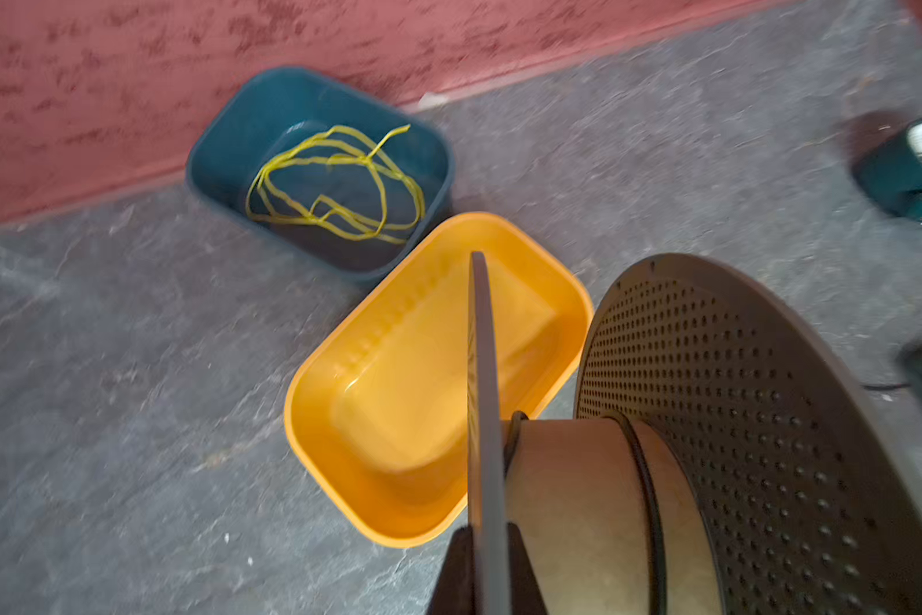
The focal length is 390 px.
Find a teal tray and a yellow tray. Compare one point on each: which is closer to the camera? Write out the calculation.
Teal tray: at (317, 110), depth ≈ 42.6 cm
Yellow tray: at (317, 396), depth ≈ 33.9 cm
Comparison: 33.9 < 42.6
Closer: yellow tray
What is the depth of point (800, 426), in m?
0.076
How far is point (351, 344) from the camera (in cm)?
34.2
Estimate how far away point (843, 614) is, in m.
0.067
